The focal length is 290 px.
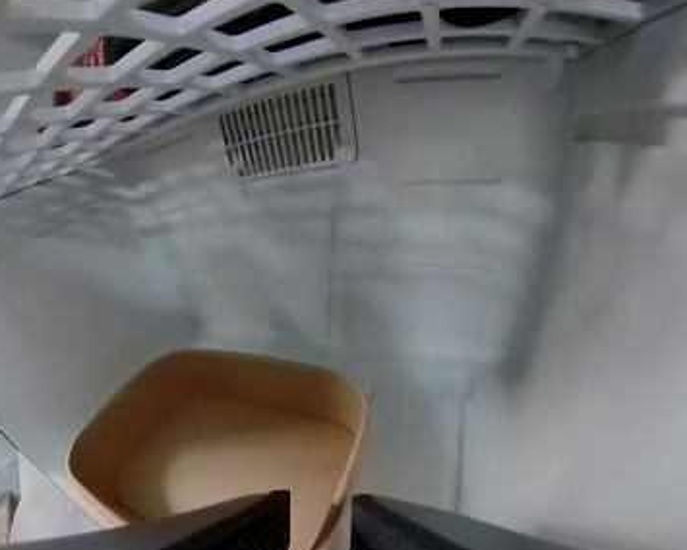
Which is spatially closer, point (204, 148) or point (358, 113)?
point (358, 113)

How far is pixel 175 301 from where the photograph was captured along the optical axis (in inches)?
11.38

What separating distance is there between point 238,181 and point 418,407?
212 millimetres

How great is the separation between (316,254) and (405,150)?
9.4 centimetres

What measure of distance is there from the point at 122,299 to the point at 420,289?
0.28m

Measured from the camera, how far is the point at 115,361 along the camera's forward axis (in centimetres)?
23.2

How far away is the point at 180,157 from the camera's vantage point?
0.731 ft

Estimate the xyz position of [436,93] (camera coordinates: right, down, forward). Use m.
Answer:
(0.051, -0.103, 0.157)

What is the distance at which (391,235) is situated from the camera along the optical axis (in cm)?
19.7

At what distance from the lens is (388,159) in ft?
0.59

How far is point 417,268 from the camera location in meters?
0.20

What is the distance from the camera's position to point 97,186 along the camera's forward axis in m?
0.23

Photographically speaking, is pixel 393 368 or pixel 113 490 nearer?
pixel 113 490

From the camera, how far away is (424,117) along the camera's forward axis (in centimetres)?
16.4

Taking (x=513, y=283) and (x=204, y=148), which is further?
(x=204, y=148)

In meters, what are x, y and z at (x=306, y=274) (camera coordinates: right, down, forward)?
(-0.028, -0.001, 0.228)

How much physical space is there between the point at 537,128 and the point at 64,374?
0.38 metres
